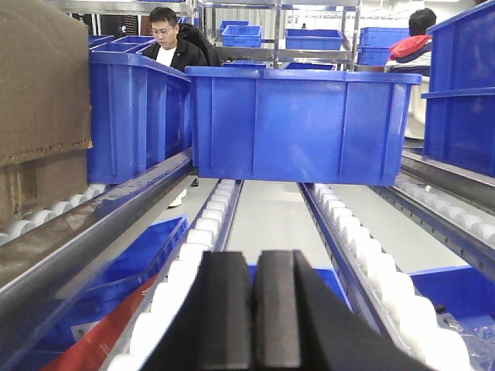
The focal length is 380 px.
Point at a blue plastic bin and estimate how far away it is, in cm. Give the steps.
Position in the image: (302, 119)
Edge pixels: (193, 121), (403, 130)
Apparent size = sqrt((403 - 193)^2 + (130 - 121)^2) = 210 px
Actual size ≈ 31.9 cm
Distance from the camera = focal length * actual size / apparent size = 380 * 31.9 / 210 = 57.7 cm
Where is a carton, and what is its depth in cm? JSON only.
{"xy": [39, 101], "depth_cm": 36.5}
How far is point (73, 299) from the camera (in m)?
0.284
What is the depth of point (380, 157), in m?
0.598
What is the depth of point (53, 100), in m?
0.395
